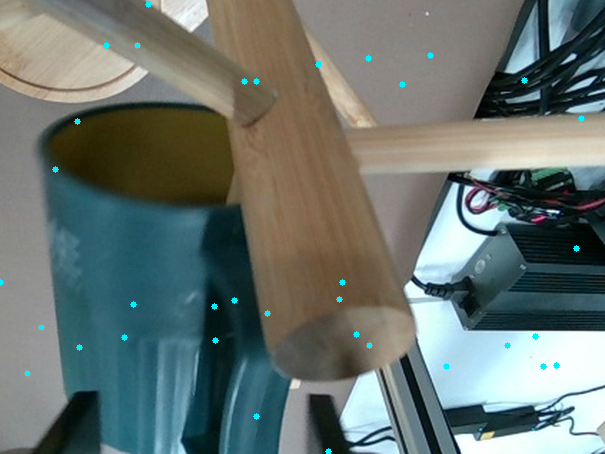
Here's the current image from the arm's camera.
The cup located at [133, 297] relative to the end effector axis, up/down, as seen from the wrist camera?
Moving 5.0 cm up aligns it.

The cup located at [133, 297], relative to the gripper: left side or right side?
The cup located at [133, 297]? left.

